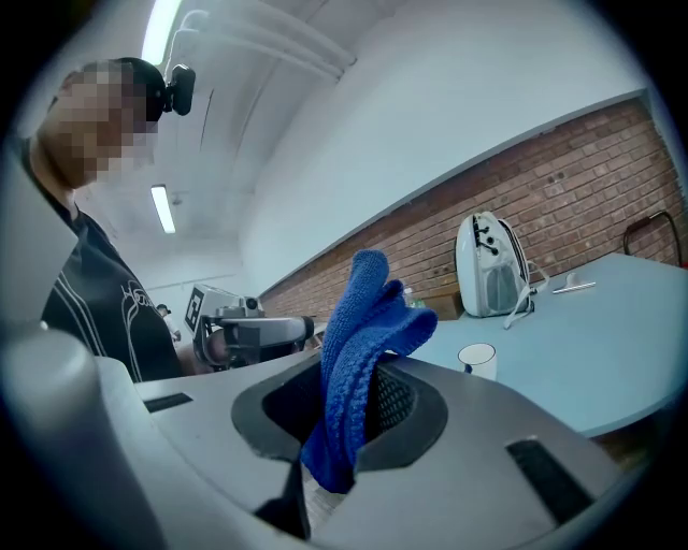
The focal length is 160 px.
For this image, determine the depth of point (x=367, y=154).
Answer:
~0.923 meters.
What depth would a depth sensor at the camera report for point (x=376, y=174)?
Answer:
~0.914 meters.
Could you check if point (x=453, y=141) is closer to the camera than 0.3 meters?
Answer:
No.
